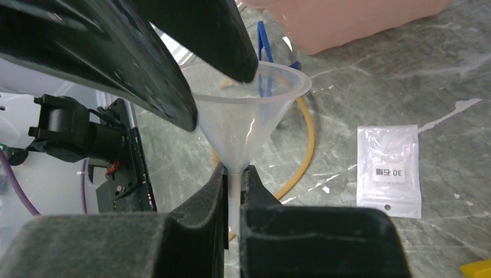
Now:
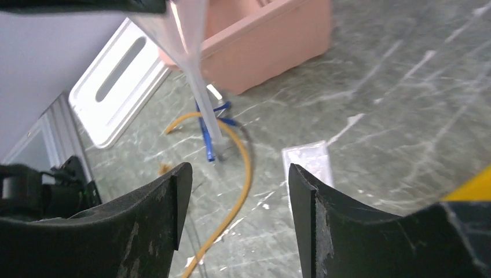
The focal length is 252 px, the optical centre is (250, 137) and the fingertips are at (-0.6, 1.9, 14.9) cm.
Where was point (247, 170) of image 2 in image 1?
[310, 145]
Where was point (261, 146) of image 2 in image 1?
[330, 120]
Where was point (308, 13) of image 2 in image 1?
out of view
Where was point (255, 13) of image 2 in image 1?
out of view
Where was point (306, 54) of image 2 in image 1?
[411, 12]
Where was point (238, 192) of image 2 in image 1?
[294, 167]
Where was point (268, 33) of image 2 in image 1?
out of view
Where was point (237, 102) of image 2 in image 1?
[308, 64]
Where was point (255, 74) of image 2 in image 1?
[338, 31]
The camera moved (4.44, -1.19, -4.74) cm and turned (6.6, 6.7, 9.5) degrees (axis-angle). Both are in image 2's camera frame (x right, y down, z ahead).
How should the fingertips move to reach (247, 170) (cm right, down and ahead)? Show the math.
Same point in image 1: (310, 145)
Lens distortion: small
Corrected for the turn = (310, 145) rotated by (-6.6, -6.7, -9.5) degrees = (283, 166)
Parallax in x = 283 - 247 = 36 px
Pixels from centre = 283 - 250 = 33 px
Depth = (focal length × move right - pixels from centre × move ahead) / parallax = (252 × 4.44 - 33 × (-4.74)) / 36 = (1118.88 - (-156.42)) / 36 = 1275.3 / 36 = 35.4 cm
Right of the camera = (x - centre x) × depth / focal length = (247 - 250) × 35.4 / 252 = -0.4 cm
Down from the camera = (y - centre y) × depth / focal length = (170 - 137) × 35.4 / 252 = 4.6 cm
From the fingertips = (right, down, depth) - fingertips = (-0.4, 4.6, 35.4) - (-0.6, 1.9, 14.9) = (0.2, 2.7, 20.5) cm
Would the fingertips close on that exact spot? no
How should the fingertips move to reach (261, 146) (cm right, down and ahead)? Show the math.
Same point in image 1: (330, 120)
Lens distortion: small
Corrected for the turn = (330, 120) rotated by (-6.6, -6.7, -9.5) degrees = (297, 139)
Parallax in x = 297 - 261 = 36 px
Pixels from centre = 297 - 250 = 47 px
Depth = (focal length × move right - pixels from centre × move ahead) / parallax = (252 × 4.44 - 47 × (-4.74)) / 36 = (1118.88 - (-222.78)) / 36 = 1341.66 / 36 = 37.3 cm
Right of the camera = (x - centre x) × depth / focal length = (261 - 250) × 37.3 / 252 = 1.6 cm
Down from the camera = (y - centre y) × depth / focal length = (146 - 137) × 37.3 / 252 = 1.3 cm
From the fingertips = (right, down, depth) - fingertips = (1.6, 1.3, 37.3) - (-0.6, 1.9, 14.9) = (2.2, -0.6, 22.4) cm
Would the fingertips close on that exact spot? no
